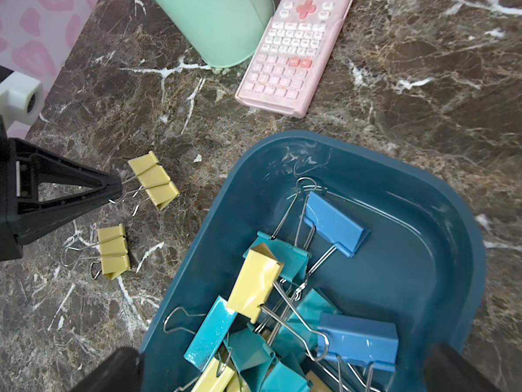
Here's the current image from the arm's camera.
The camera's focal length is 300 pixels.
<question>The teal binder clip at (218, 322) within 10 centimetres of the fingers' ends?
[a] Yes
[b] No</question>
<answer>[b] No</answer>
<question>The gripper should point straight at the calculator at (286, 68). How far must it move in each in-plane direction?
[a] right: 0.6 centimetres, up: 6.1 centimetres
[b] right: 0.6 centimetres, down: 6.1 centimetres</question>
<answer>[a] right: 0.6 centimetres, up: 6.1 centimetres</answer>
<question>What is the forward (approach-axis) distance from the jaw tips to the yellow clip at (262, 268)?
[a] 11.0 centimetres
[b] 89.1 centimetres
[c] 44.3 centimetres
[d] 22.0 centimetres</question>
<answer>[a] 11.0 centimetres</answer>
<question>What is the remaining forward travel for the fingers to reach the calculator at (286, 68)?
[a] 41.8 centimetres
[b] 15.2 centimetres
[c] 25.2 centimetres</question>
<answer>[c] 25.2 centimetres</answer>
